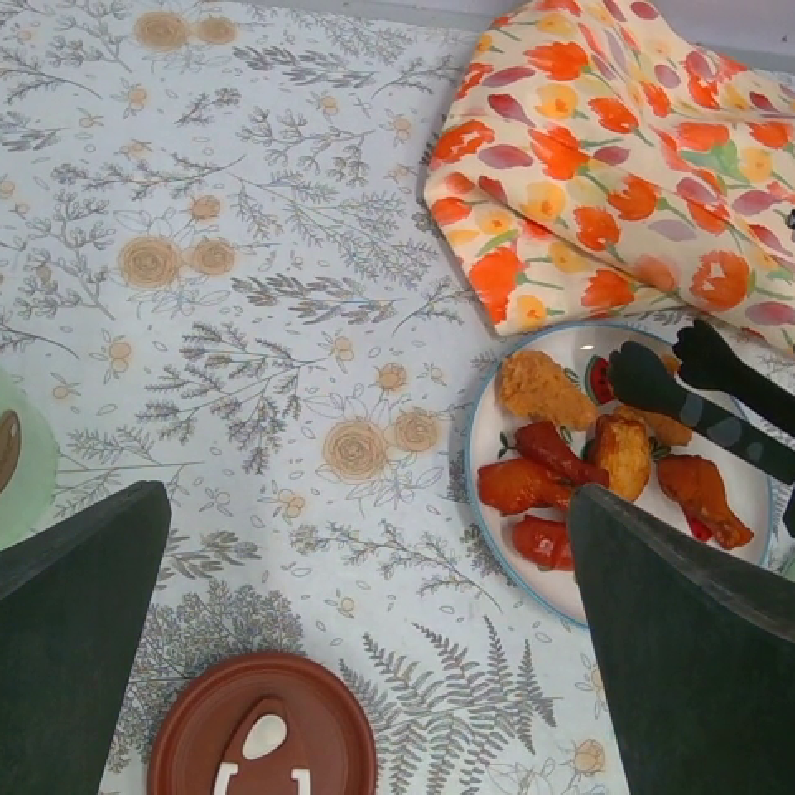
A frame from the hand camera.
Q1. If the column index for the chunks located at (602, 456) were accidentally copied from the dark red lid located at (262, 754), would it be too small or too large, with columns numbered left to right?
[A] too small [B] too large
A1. [A]

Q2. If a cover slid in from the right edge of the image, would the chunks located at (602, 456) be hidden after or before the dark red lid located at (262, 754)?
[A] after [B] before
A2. [B]

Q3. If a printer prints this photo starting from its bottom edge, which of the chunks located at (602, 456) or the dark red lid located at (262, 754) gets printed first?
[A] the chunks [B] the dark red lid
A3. [B]

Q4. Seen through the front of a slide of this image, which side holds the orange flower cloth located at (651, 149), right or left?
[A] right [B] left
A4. [A]

